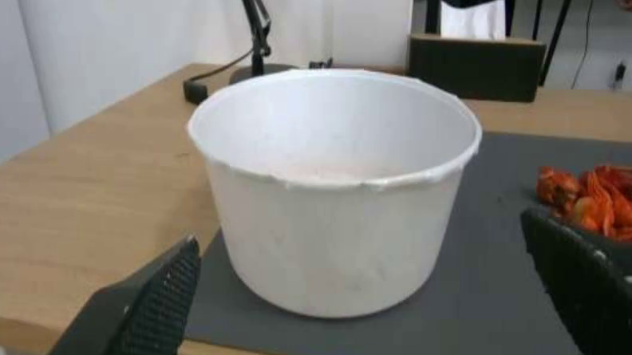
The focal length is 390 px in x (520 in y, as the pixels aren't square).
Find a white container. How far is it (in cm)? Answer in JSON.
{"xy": [334, 167], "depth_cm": 45.0}
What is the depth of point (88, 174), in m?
0.470
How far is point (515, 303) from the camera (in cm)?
31.0
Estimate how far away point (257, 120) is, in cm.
40.5
